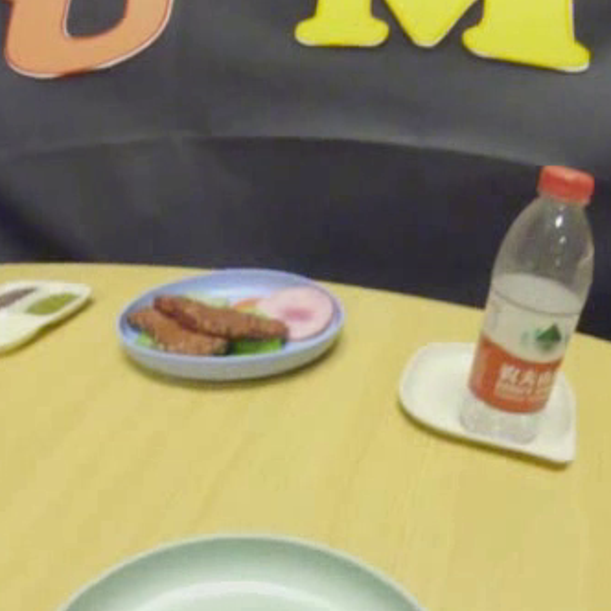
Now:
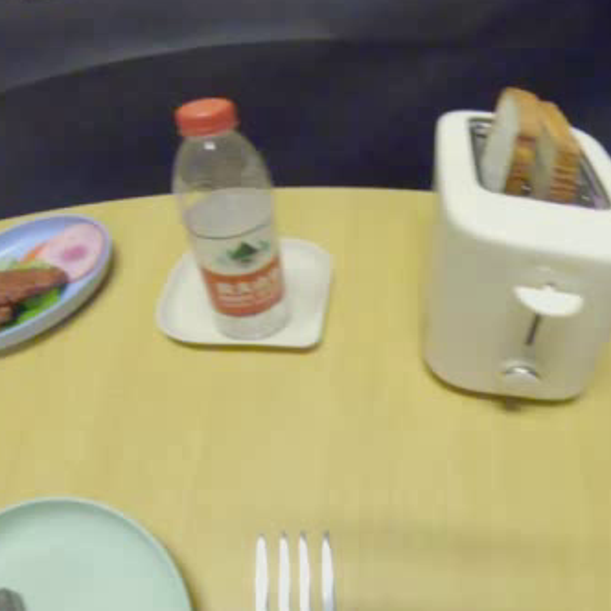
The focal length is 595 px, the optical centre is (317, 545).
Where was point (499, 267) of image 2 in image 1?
out of view
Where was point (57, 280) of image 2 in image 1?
[280, 332]
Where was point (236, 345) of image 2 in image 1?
[481, 442]
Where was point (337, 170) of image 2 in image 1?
hidden
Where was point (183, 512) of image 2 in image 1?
[433, 599]
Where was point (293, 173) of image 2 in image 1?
hidden
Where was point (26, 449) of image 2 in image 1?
[229, 488]
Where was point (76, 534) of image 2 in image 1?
[298, 594]
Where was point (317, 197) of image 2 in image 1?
hidden
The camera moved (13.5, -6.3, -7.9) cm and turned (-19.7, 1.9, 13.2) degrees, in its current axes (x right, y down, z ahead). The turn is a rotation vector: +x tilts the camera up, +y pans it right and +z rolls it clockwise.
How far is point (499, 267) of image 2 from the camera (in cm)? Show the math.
In image 1: out of view, so can't triangulate
Depth: about 27.7 cm
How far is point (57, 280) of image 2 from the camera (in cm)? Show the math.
In image 1: (280, 332)
Lens distortion: too large to triangulate
Depth: about 46.2 cm
